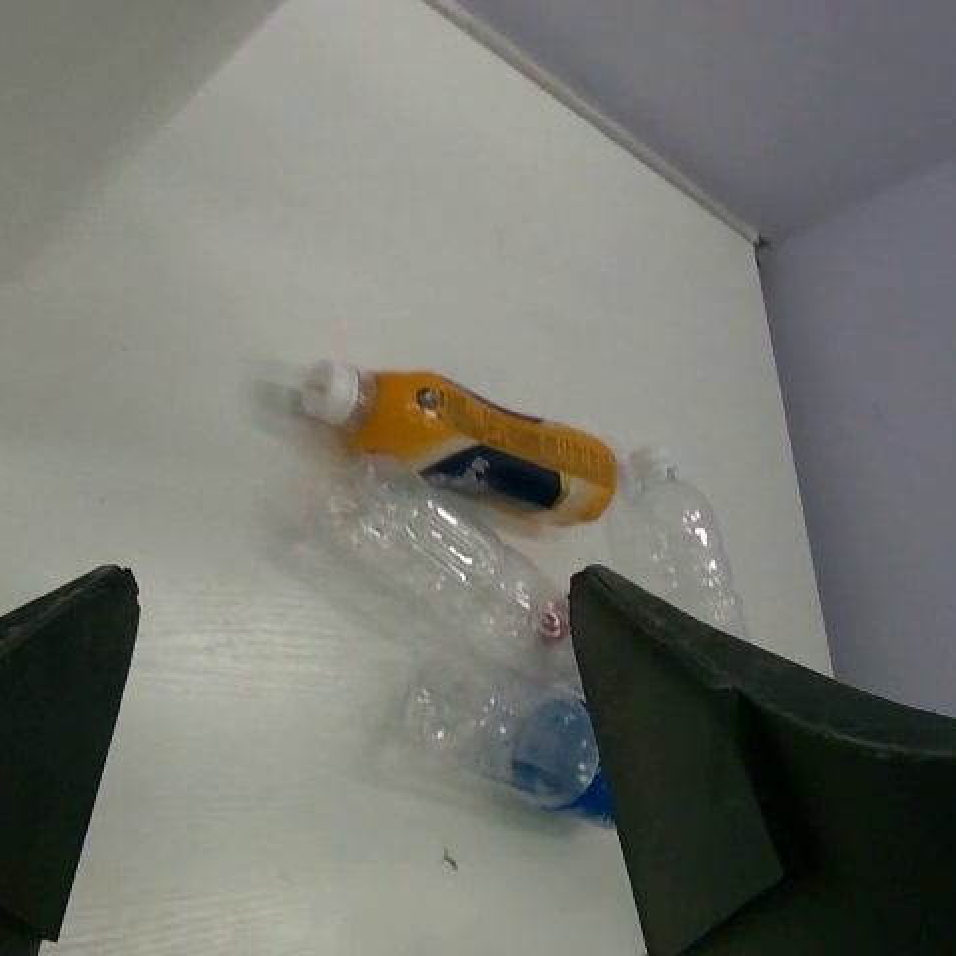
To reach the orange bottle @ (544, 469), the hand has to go right.
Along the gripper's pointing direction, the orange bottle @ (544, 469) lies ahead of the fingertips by 219mm.
